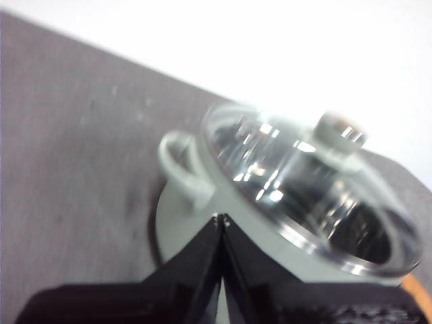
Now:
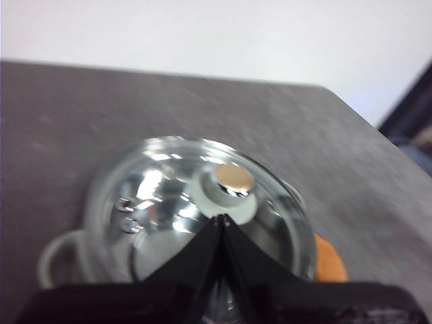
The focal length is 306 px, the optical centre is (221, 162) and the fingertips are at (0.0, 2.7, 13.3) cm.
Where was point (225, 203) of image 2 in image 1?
[337, 145]
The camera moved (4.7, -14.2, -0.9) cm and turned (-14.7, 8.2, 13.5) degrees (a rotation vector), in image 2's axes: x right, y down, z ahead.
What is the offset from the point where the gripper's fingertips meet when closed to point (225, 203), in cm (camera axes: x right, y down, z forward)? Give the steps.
In image 1: (337, 145)
Lens distortion: small
Corrected for the turn = (337, 145) rotated by (14.7, -8.2, -13.5) degrees = (278, 44)
Disparity in y = 44 − 203 = -159 px
Pixels from centre = 44 − 162 = -118 px
Depth = (focal length × move down − pixels from centre × move ahead) ÷ disparity = (306 × (-14.2) − (-118) × (-0.9)) ÷ (-159) = (-4345.2 − 106.2) ÷ (-159) = -4451.4 ÷ (-159) = 28.0 cm
Right of the camera = (x − centre x) × depth ÷ focal length = (225 − 221) × 28.0 ÷ 306 = 0.4 cm
Down from the camera = (y − centre y) × depth ÷ focal length = (203 − 162) × 28.0 ÷ 306 = 3.8 cm
From the fingertips = (right, down, depth) − fingertips = (0.4, 3.8, 28.0) − (0.0, 2.7, 13.3) = (0.4, 1.1, 14.7) cm
Would the fingertips close on that exact spot? no
